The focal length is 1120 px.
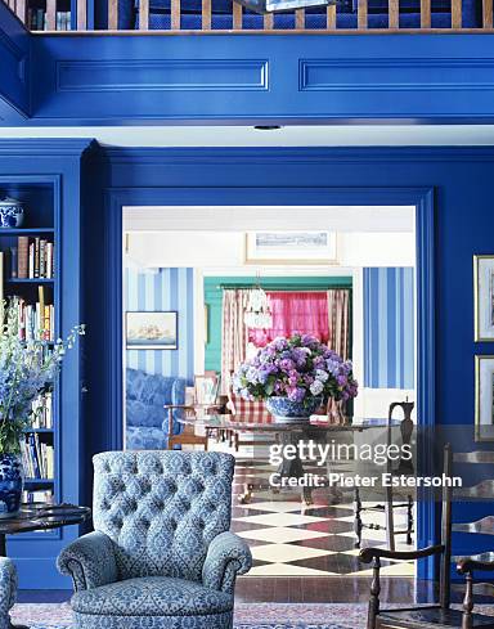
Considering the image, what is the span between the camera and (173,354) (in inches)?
645

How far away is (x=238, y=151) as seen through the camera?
23.9ft

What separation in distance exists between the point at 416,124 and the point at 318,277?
11.4 meters

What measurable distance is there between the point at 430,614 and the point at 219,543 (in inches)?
39.4

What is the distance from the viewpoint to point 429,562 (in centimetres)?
719

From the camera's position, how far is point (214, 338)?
1777cm

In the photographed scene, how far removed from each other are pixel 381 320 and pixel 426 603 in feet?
27.5

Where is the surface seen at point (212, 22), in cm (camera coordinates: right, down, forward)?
(-20, -169, 650)

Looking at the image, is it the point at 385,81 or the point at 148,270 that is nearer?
the point at 385,81

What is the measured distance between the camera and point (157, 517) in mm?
5361

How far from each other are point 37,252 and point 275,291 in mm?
10744

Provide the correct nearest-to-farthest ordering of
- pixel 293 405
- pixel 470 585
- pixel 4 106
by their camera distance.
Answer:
pixel 470 585, pixel 4 106, pixel 293 405

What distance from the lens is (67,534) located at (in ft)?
23.0

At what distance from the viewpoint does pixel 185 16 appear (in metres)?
6.66

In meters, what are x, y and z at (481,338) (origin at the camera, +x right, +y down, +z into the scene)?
(1.52, 0.16, 7.23)

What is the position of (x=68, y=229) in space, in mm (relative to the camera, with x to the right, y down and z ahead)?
(-1122, -534, 7073)

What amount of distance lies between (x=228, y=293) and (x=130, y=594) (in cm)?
1294

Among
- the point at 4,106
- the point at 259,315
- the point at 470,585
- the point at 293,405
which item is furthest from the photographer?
the point at 259,315

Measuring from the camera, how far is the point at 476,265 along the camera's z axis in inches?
286

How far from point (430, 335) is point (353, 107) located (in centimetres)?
183

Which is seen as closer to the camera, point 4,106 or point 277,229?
point 4,106

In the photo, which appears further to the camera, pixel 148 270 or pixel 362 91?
pixel 148 270

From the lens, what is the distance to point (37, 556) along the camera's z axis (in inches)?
276
